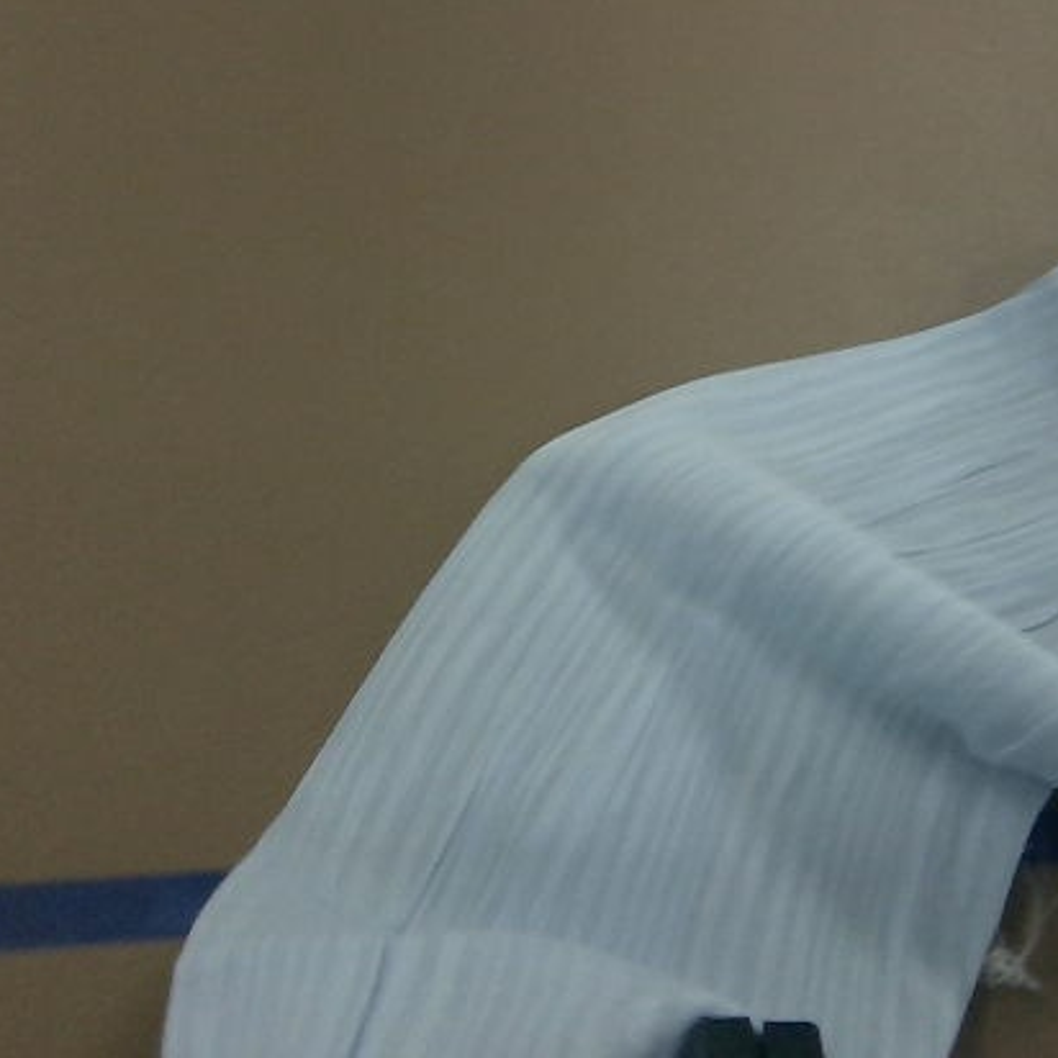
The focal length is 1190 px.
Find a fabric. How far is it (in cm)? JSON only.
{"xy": [715, 735], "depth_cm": 22.2}
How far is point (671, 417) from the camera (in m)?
0.26
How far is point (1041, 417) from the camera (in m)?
0.28
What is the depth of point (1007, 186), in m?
0.33
